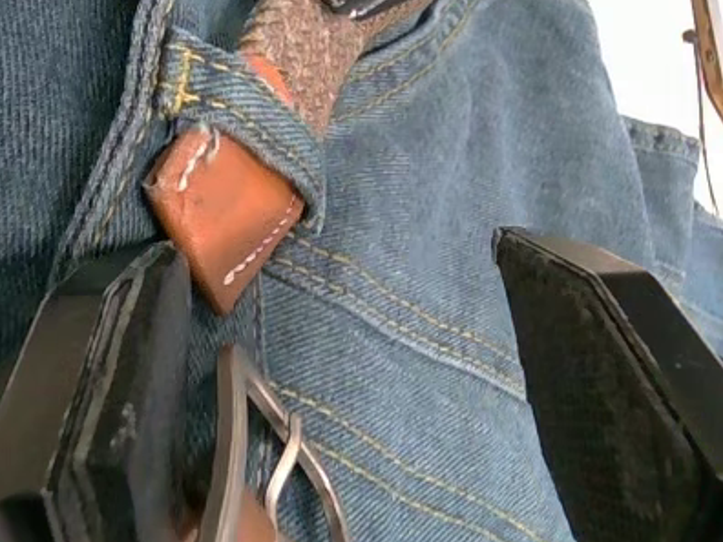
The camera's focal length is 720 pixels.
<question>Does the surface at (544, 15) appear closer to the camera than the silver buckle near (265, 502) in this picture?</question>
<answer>no</answer>
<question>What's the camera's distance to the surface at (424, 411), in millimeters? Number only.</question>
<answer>158</answer>
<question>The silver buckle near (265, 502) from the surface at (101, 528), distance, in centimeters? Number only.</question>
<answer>4.9</answer>
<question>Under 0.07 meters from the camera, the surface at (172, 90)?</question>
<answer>no</answer>
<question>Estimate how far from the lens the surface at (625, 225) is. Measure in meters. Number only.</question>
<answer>0.256</answer>
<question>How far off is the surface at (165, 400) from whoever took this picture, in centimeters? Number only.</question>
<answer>8.7</answer>
